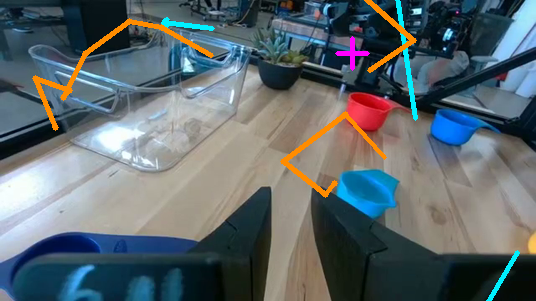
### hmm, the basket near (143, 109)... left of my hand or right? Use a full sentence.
In the photo, the basket near (143, 109) is found to the left of the gripper.

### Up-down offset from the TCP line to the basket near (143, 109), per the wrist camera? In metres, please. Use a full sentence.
From the hand camera's perspective, the basket near (143, 109) is offset from the gripper centerline by 0.006 metres up.

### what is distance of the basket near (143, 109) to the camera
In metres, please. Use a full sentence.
The scene depth at the basket near (143, 109) is 0.263 metres.

